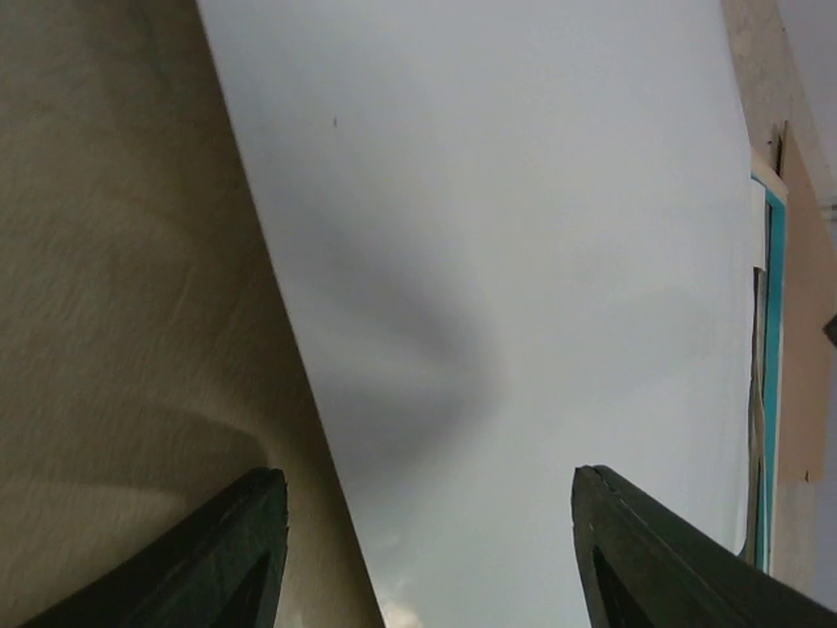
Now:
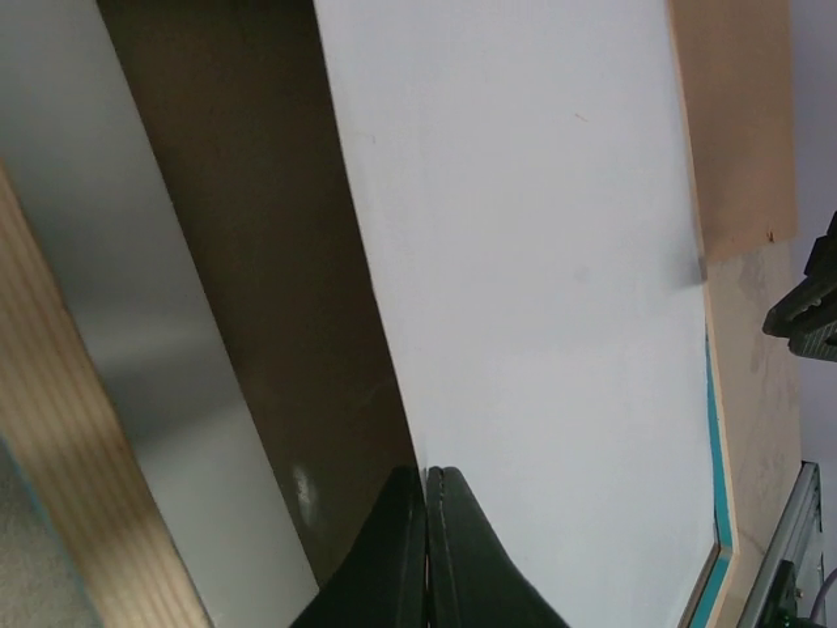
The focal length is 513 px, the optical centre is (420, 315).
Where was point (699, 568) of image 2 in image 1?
out of view
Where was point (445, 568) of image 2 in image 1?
on the gripper
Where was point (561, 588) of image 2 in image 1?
out of view
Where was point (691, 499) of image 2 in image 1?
out of view
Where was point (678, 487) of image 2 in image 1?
out of view
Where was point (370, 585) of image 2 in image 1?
on the gripper
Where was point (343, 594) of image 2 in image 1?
on the gripper
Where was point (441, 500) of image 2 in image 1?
on the gripper
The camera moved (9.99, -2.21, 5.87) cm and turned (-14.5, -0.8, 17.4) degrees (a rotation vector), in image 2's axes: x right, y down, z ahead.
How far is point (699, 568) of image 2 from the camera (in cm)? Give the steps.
In image 1: out of view, so can't triangulate
Depth ≈ 30.7 cm
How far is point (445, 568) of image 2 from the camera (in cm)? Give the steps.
In image 1: it moves with the camera, so can't triangulate
Depth ≈ 6.0 cm
